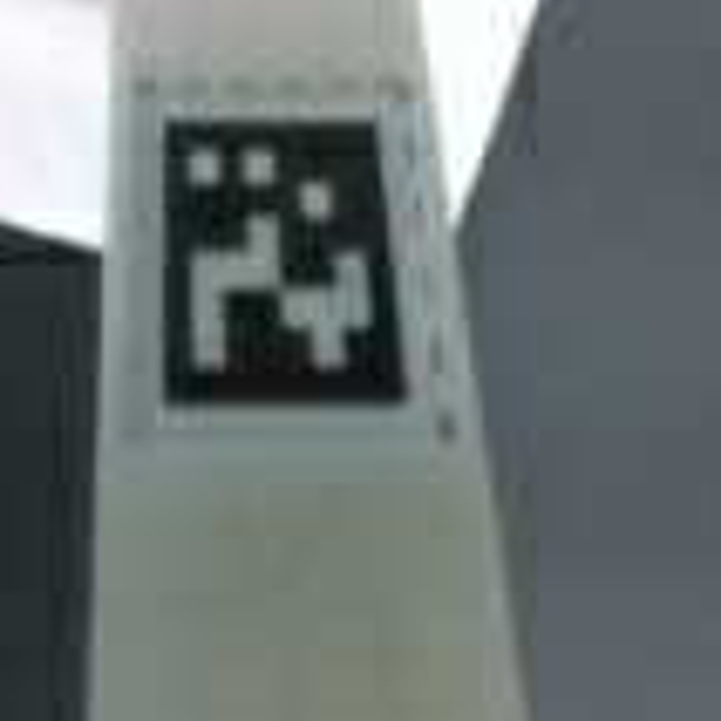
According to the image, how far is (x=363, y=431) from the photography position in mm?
84

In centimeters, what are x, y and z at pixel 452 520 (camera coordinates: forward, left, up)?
(8.2, -0.7, -0.7)

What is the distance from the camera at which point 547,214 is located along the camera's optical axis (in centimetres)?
21.9

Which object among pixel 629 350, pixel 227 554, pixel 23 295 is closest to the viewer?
pixel 227 554

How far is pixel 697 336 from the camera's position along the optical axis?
240 millimetres

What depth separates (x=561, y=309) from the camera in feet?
0.758

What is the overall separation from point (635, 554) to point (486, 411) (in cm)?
5.3

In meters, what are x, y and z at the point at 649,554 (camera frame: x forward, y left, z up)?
(0.271, -0.069, -0.027)

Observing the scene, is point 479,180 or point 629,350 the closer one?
point 479,180

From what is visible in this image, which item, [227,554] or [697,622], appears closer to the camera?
[227,554]

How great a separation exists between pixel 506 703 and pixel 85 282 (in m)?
0.148

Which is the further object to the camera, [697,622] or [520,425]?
[697,622]

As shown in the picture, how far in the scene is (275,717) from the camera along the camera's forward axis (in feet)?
0.240

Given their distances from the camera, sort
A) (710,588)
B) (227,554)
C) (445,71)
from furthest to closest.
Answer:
(710,588) → (445,71) → (227,554)

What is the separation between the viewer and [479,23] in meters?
0.162

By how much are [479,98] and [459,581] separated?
0.093m

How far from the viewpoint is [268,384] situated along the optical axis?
0.085 m

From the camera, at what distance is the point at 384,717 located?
2.94 inches

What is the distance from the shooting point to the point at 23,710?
26.6 centimetres

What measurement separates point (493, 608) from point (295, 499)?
1.5cm

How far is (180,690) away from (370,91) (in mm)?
41

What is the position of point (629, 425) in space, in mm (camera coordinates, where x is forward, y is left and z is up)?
(249, -59, -8)
